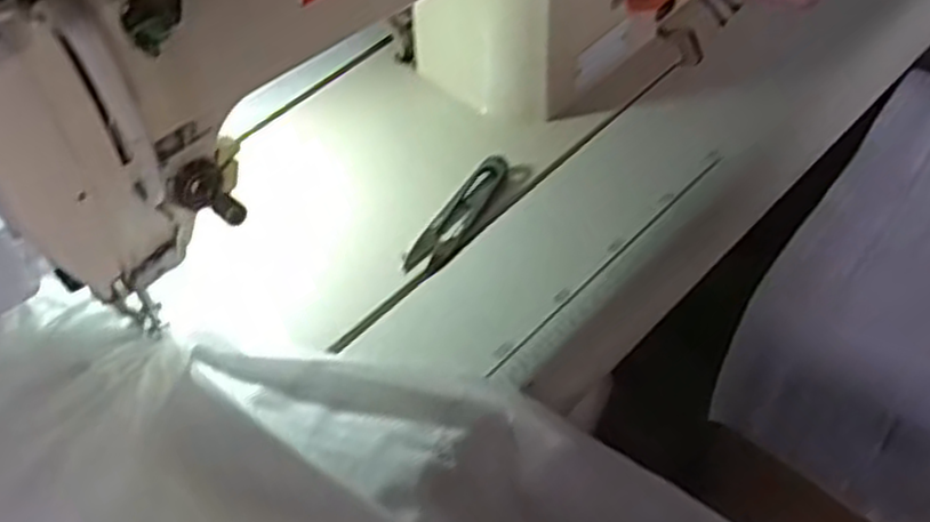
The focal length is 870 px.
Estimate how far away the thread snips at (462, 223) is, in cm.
53.7
